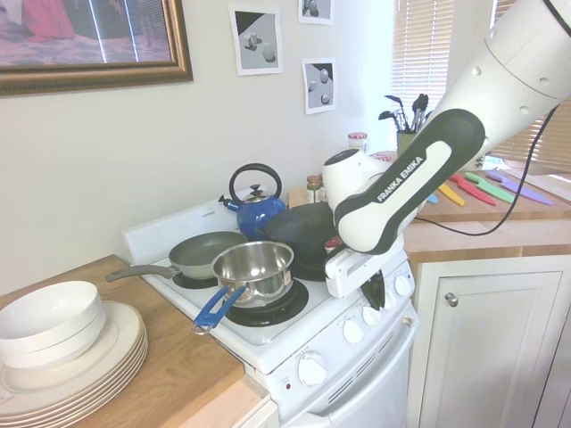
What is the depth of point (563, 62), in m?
0.330
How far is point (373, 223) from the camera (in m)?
0.488
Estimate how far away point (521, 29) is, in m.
0.339
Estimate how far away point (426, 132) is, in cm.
40.8
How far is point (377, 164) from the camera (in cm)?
58.0
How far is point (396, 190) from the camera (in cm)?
45.2
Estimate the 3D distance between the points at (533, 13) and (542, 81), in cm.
6.3
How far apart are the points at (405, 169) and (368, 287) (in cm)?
34.8
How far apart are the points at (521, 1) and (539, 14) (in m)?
0.032
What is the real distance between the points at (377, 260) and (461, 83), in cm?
38.8
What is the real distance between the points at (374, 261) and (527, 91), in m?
0.408
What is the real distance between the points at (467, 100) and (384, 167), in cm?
19.8
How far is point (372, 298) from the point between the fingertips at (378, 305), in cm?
3.6
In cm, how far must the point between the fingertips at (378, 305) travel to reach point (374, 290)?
5.6
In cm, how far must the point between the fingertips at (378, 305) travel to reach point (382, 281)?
6.2
